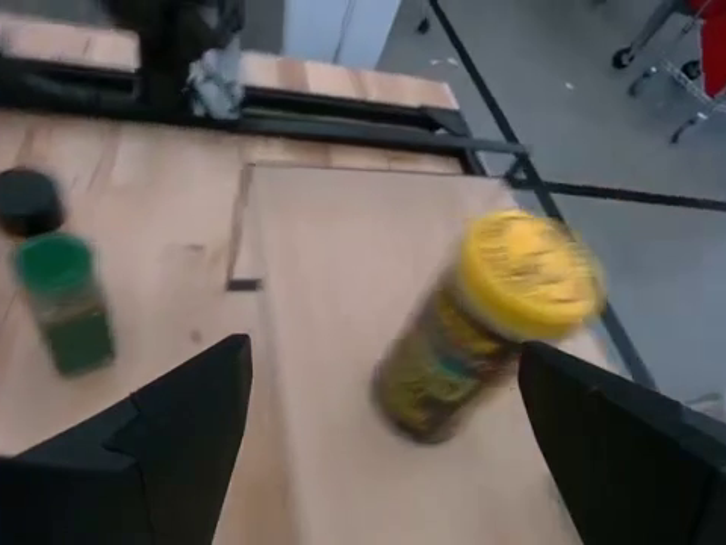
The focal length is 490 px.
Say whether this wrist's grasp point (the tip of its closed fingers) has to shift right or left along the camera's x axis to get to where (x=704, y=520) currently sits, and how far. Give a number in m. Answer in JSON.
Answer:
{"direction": "right", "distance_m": 0.036}

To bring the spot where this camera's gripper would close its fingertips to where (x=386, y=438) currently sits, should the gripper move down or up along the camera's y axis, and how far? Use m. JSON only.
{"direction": "down", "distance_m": 0.057}

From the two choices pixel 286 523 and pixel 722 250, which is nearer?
pixel 286 523

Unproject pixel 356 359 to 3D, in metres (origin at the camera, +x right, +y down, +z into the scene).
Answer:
(-0.004, 0.044, 0.247)

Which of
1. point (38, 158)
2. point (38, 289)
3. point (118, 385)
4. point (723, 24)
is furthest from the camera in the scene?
point (723, 24)

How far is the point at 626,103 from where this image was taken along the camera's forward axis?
273.4 cm

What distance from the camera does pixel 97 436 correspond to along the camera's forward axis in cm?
6.1

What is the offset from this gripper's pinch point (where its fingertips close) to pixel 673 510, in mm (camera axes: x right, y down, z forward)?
(35, 12, -43)

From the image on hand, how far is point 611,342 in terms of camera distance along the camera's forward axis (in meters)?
1.559

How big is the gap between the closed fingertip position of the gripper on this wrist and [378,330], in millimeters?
154

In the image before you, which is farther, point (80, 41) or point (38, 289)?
point (80, 41)

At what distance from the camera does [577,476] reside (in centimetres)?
8.7

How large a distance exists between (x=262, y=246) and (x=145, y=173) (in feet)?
0.910

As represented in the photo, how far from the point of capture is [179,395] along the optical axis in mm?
74

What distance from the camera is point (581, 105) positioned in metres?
2.579

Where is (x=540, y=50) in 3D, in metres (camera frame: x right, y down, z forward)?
(1.026, -1.283, 2.883)

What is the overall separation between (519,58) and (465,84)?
1.918 ft

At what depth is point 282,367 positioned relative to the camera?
0.768 feet

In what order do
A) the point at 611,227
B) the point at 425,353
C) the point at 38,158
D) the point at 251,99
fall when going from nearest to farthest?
the point at 425,353 < the point at 38,158 < the point at 251,99 < the point at 611,227

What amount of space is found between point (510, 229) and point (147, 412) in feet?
0.441

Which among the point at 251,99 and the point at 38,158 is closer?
the point at 38,158

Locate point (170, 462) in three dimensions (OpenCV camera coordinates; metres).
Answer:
(-0.026, 0.026, 0.065)

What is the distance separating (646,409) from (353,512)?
0.156m

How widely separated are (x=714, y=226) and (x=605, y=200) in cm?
54.4

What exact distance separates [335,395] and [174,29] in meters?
0.403

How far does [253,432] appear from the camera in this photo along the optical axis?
356 millimetres

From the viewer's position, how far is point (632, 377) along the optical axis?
1492 millimetres
